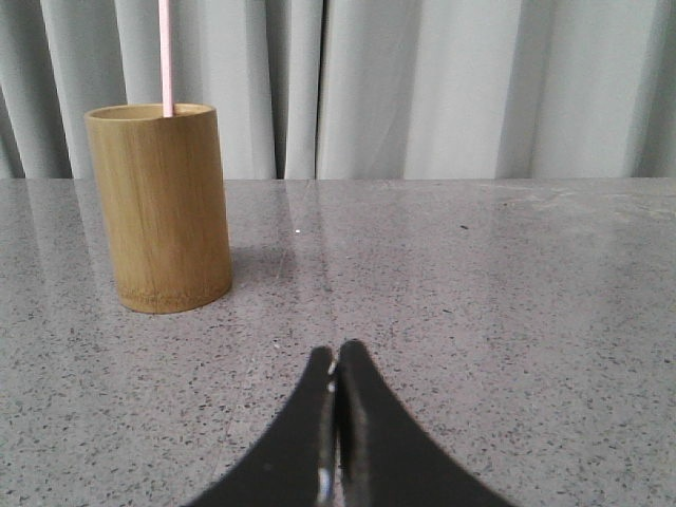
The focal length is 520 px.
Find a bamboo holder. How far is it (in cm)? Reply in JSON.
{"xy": [158, 171], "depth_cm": 31.1}
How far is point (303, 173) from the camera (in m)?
0.69
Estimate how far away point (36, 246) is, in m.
0.47
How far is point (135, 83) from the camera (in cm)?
65.3
